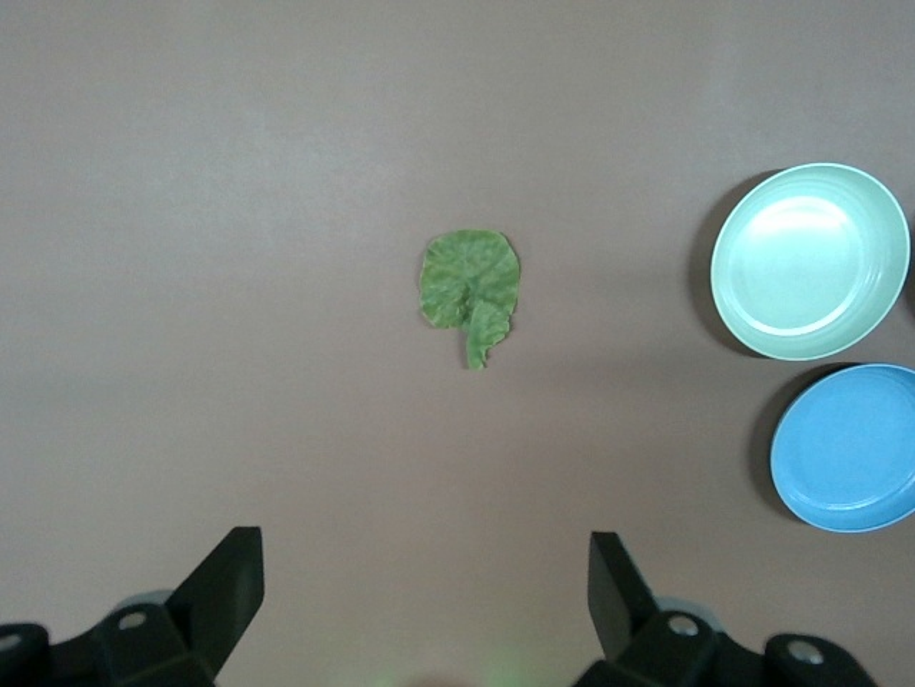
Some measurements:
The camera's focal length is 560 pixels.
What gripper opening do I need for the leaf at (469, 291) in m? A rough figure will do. The leaf at (469, 291): about 0.10 m.
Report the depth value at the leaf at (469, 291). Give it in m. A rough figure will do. The leaf at (469, 291) sits about 0.59 m away.
